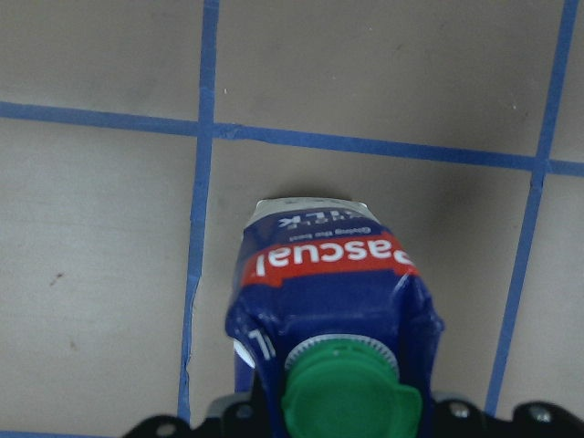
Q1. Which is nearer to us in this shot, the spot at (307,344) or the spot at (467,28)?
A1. spot at (307,344)

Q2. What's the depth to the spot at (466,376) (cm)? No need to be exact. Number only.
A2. 33

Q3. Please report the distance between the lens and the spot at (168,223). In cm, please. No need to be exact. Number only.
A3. 30

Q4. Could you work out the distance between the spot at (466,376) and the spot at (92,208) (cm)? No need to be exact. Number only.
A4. 31

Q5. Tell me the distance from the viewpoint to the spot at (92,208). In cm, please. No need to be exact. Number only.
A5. 29

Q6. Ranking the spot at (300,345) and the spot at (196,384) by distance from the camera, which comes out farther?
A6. spot at (196,384)

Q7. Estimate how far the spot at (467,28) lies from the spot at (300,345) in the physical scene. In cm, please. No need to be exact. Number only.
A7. 25

